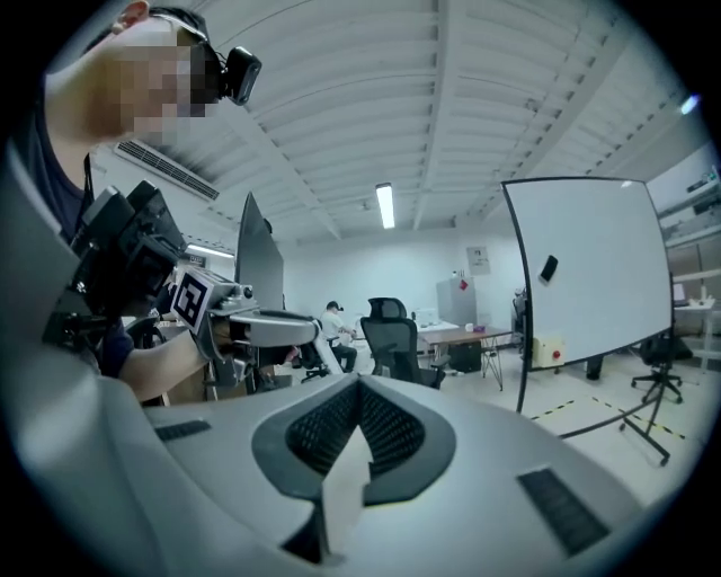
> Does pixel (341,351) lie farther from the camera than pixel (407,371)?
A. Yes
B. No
A
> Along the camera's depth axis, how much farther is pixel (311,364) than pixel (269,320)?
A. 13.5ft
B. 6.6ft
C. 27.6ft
B
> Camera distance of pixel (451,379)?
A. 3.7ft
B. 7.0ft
B
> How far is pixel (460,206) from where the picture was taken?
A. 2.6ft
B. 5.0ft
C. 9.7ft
C
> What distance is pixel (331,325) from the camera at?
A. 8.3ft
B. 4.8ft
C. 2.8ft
A
